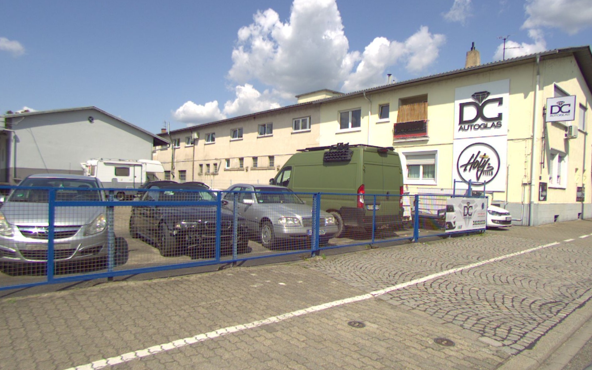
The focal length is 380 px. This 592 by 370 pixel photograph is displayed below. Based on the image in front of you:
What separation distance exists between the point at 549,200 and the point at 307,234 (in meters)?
15.1

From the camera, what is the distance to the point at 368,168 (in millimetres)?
10421

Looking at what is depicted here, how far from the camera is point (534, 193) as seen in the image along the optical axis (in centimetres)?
1740

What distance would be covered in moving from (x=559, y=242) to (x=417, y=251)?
19.3 ft

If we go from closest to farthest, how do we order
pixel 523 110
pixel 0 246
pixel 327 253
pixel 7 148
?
pixel 0 246 → pixel 327 253 → pixel 523 110 → pixel 7 148

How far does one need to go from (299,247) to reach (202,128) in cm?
3214

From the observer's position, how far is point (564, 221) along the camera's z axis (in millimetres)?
19121

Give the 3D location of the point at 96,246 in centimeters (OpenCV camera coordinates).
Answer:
(-299, 88, 554)

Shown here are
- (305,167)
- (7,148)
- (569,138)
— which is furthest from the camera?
(7,148)

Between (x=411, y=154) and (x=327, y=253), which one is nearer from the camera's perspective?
(x=327, y=253)

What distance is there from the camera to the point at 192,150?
132 feet

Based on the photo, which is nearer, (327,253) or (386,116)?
(327,253)

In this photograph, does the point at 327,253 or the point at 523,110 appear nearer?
the point at 327,253

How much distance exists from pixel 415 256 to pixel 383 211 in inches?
114

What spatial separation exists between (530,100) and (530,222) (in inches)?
205

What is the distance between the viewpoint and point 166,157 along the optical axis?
45.0m

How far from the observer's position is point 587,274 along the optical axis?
288 inches

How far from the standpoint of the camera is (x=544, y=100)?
17.3 m

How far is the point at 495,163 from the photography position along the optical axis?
18576mm

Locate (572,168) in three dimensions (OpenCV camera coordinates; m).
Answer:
(14.44, -0.80, 20.78)

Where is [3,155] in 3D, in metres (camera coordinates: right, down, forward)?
(-24.64, -2.38, 30.91)

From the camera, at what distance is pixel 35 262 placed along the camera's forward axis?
16.6ft

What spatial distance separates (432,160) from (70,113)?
89.2 ft
